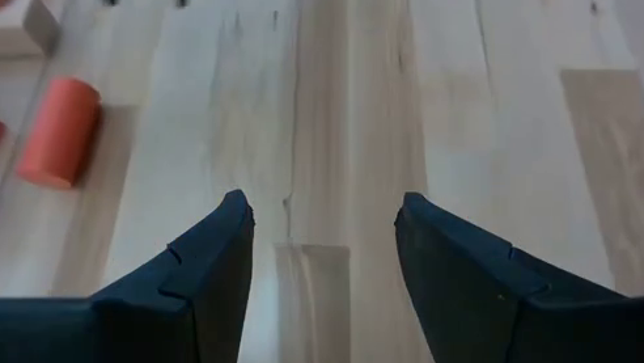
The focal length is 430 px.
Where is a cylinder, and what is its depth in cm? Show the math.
Pixel: (58, 144)
Edge pixels: (43, 185), (81, 82)
Span in pixels = √((81 − 43)² + (185 − 82)²) = 110 px
Physical span ≈ 6.4 cm
Distance = focal length × physical span / span in pixels = 430 × 6.4 / 110 = 25.0 cm
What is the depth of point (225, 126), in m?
0.262
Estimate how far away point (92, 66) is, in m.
0.289
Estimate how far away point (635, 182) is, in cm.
22.8
